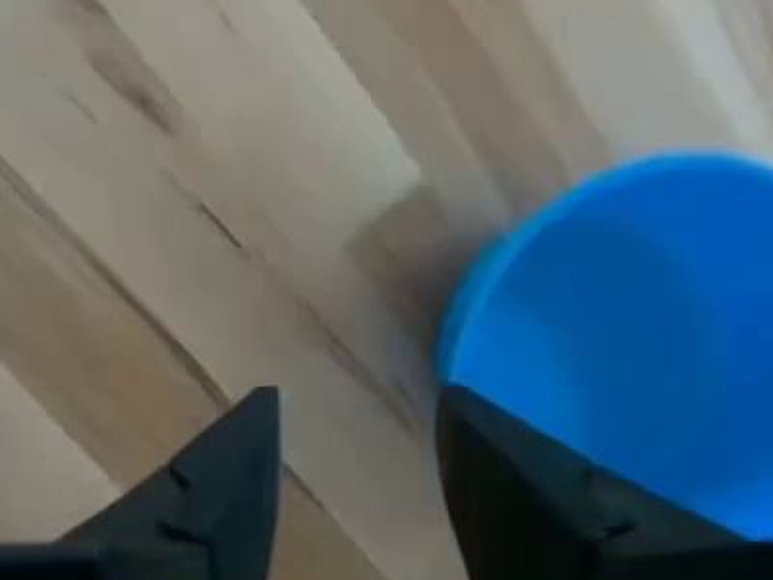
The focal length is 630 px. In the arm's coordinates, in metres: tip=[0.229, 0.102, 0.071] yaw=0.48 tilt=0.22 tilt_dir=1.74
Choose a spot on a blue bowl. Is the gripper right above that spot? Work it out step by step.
Blue bowl: at (681, 341)
Spot straight below the gripper: (318, 320)
Gap right in the picture: about 0.106 m
Gap up in the picture: about -0.004 m
Picture right, in the arm's axes = (cos(yaw), sin(yaw)) = (cos(0.48), sin(0.48)) = (0.887, 0.462)
Picture up, in the arm's axes = (-sin(yaw), cos(yaw)) = (-0.462, 0.887)
Move = gap right * picture right + gap up * picture up = 0.106 * (0.887, 0.462) + (-0.004) * (-0.462, 0.887) = (0.096, 0.045) m
Target = tip + move = (0.229, 0.102) + (0.096, 0.045) = (0.325, 0.147) m
Length of the move = sqrt(0.096^2 + 0.045^2) = 0.106 m
Lined up (within 0.02 m)? 0.106 >= 0.02, so no
